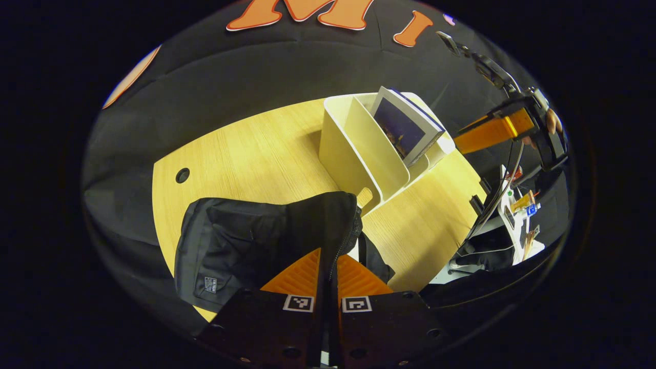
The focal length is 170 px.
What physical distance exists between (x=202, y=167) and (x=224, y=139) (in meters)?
0.132

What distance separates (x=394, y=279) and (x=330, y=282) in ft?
1.169

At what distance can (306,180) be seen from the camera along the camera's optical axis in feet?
1.396

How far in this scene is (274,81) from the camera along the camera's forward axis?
385 millimetres

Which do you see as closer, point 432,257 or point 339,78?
point 432,257

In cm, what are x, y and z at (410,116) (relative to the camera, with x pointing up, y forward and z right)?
(15.8, 26.5, 16.4)

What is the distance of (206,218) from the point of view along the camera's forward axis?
292 mm

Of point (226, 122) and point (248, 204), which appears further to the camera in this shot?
point (226, 122)

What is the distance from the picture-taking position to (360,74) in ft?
1.635

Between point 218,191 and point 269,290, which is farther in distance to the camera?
point 218,191

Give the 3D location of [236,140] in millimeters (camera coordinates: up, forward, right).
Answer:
(173, 457, -299)

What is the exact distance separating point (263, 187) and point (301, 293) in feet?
1.194

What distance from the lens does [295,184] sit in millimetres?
417

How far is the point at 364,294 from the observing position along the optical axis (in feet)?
0.242

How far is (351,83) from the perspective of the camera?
0.541 metres

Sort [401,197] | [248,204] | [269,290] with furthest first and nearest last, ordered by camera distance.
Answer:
[401,197] → [248,204] → [269,290]

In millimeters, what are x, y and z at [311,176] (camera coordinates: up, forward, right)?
(34, 434, -43)

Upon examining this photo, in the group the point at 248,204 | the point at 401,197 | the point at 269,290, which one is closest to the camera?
the point at 269,290

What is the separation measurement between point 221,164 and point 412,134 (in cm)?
50.7

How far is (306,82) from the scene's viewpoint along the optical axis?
1.473 ft

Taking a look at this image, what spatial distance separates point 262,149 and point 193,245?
1.166 ft

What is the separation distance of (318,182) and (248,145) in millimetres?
261

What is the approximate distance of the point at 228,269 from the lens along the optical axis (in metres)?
0.258
